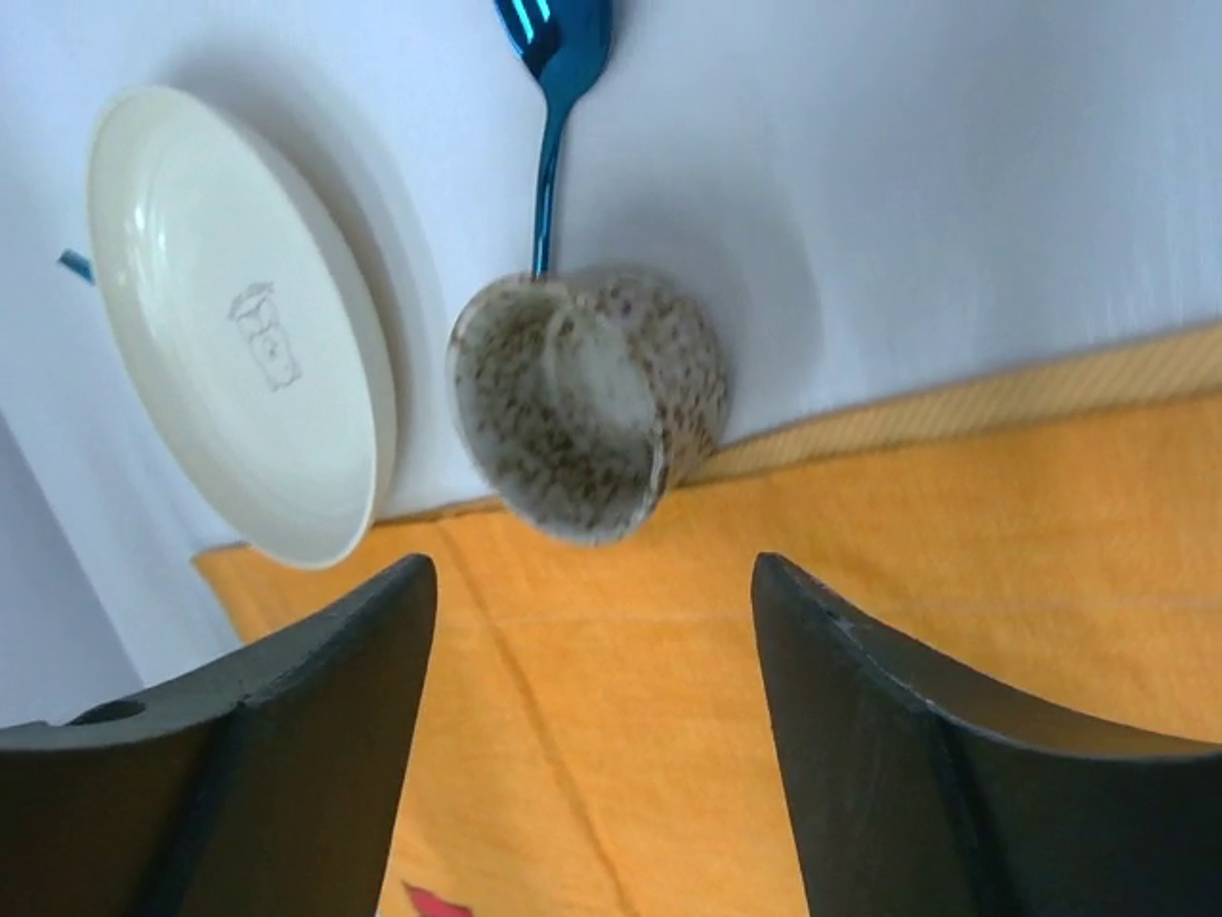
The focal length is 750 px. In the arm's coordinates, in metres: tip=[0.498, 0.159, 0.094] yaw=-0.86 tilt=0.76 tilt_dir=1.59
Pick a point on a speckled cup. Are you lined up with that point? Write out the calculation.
Speckled cup: at (587, 377)
Going straight down, the gripper lands at: (749, 456)
Error right in the picture ≈ -0.051 m
Error up in the picture ≈ 0.014 m
Picture right, in the arm's axes = (cos(yaw), sin(yaw)) = (cos(-0.86), sin(-0.86)) = (0.652, -0.758)
Picture up, in the arm's axes = (-sin(yaw), cos(yaw)) = (0.758, 0.652)
Move = error right × picture right + error up × picture up = -0.051 × (0.652, -0.758) + 0.014 × (0.758, 0.652) = (-0.023, 0.048) m
Target = tip + move = (0.498, 0.159) + (-0.023, 0.048) = (0.475, 0.207) m
Length of the move = √((-0.023)² + 0.048²) = 0.053 m
Lined up (within 0.02 m)? 0.053 ≥ 0.02, so no
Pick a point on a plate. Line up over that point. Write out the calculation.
Plate: at (235, 295)
Going straight down, the gripper lands at: (749, 456)
Error right in the picture ≈ -0.244 m
Error up in the picture ≈ 0.014 m
Picture right, in the arm's axes = (cos(yaw), sin(yaw)) = (cos(-0.86), sin(-0.86)) = (0.652, -0.758)
Picture up, in the arm's axes = (-sin(yaw), cos(yaw)) = (0.758, 0.652)
Move = error right × picture right + error up × picture up = -0.244 × (0.652, -0.758) + 0.014 × (0.758, 0.652) = (-0.148, 0.194) m
Target = tip + move = (0.498, 0.159) + (-0.148, 0.194) = (0.350, 0.353) m
Length of the move = √((-0.148)² + 0.194²) = 0.244 m
Already lined up (within 0.02 m)? 0.244 ≥ 0.02, so no
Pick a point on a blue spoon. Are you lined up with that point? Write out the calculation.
Blue spoon: at (562, 37)
Going straight down, the gripper lands at: (749, 456)
Error right in the picture ≈ -0.054 m
Error up in the picture ≈ 0.102 m
Picture right, in the arm's axes = (cos(yaw), sin(yaw)) = (cos(-0.86), sin(-0.86)) = (0.652, -0.758)
Picture up, in the arm's axes = (-sin(yaw), cos(yaw)) = (0.758, 0.652)
Move = error right × picture right + error up × picture up = -0.054 × (0.652, -0.758) + 0.102 × (0.758, 0.652) = (0.042, 0.107) m
Target = tip + move = (0.498, 0.159) + (0.042, 0.107) = (0.540, 0.266) m
Length of the move = √(0.042² + 0.107²) = 0.115 m
Lined up (within 0.02 m)? 0.115 ≥ 0.02, so no
